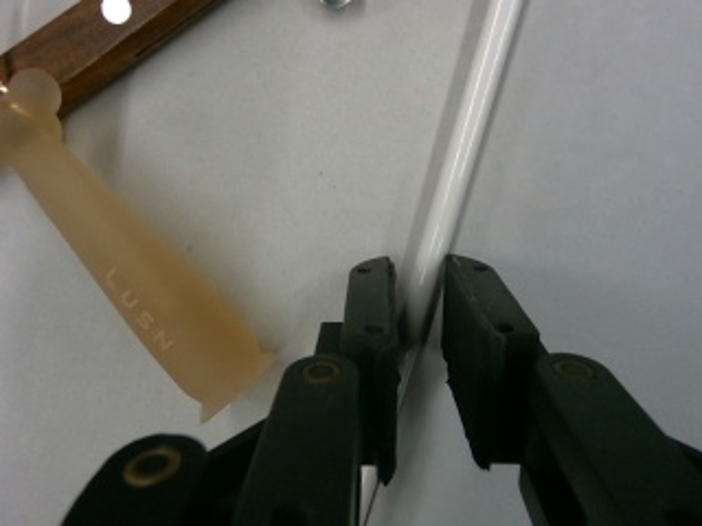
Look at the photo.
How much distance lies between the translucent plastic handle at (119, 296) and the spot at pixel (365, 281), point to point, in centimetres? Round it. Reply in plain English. From the translucent plastic handle at (119, 296) to the spot at pixel (365, 281) it is 5 cm.
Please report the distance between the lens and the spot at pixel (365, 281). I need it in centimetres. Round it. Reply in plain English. The camera sees the spot at pixel (365, 281) at a depth of 9 cm.
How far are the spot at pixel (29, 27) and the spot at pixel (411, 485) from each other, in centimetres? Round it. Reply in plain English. Straight-line distance, the spot at pixel (29, 27) to the spot at pixel (411, 485): 14 cm.
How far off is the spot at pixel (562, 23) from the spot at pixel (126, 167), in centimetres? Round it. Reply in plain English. A string stretched from the spot at pixel (126, 167) to the spot at pixel (562, 23) would measure 11 cm.
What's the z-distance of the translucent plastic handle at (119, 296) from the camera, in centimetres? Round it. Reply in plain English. The z-distance from the camera to the translucent plastic handle at (119, 296) is 10 cm.
